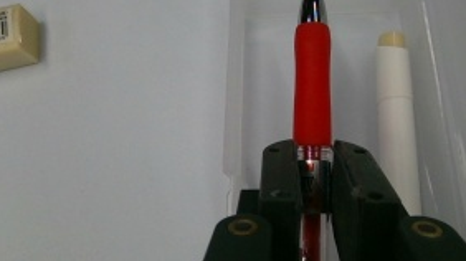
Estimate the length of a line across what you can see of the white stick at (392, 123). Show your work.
Physical size ≈ 1.1 cm
Endpoints: (378, 125), (413, 122)
Size in pixels = √((413 - 378)² + (125 - 122)²) = 35 px
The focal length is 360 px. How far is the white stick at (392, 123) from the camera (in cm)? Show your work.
Depth = focal length · physical size / size in pixels = 360 · 1.1 / 35 = 11.3 cm
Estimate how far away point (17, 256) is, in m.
0.13
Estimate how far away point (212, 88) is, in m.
0.14
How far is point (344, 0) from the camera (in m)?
0.16
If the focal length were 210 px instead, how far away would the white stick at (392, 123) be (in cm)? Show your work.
Depth = focal length · physical size / size in pixels = 210 · 1.1 / 35 = 6.6 cm
